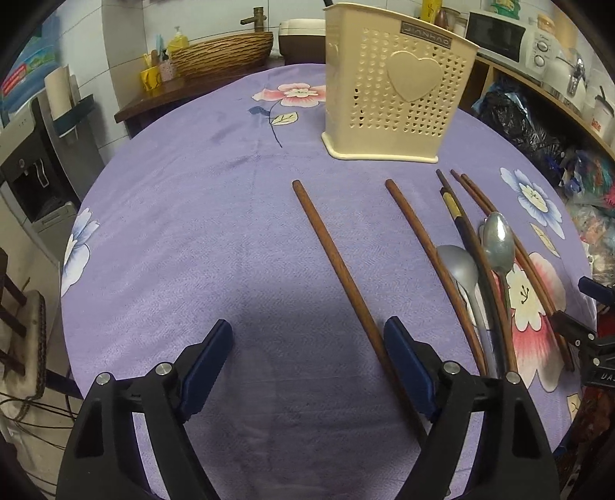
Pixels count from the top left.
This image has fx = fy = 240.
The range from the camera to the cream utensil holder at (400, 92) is 15.7 cm.
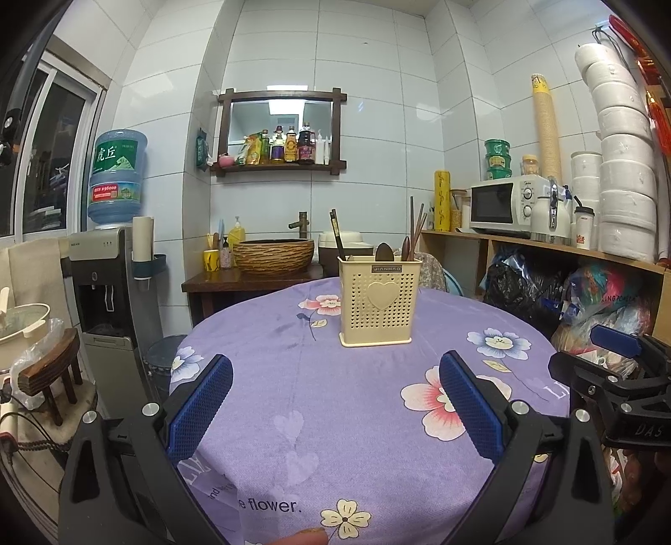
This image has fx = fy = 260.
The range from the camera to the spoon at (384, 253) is 42.6 cm.
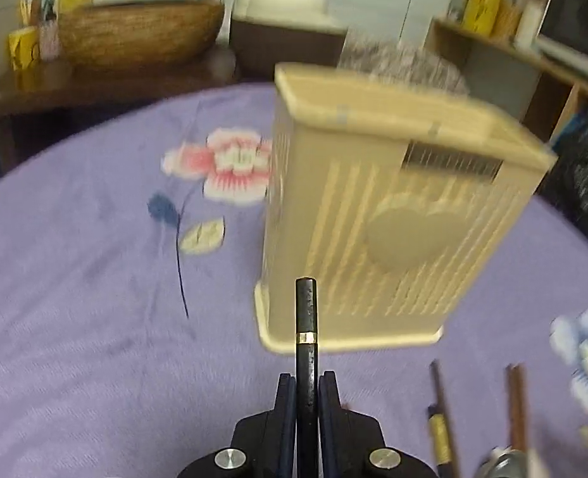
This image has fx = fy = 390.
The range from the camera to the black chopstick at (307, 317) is 11.1 cm.
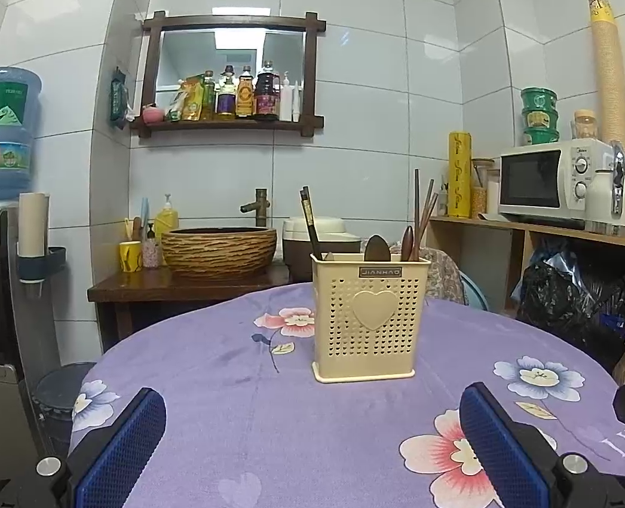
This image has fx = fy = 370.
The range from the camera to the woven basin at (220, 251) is 101.9 cm.
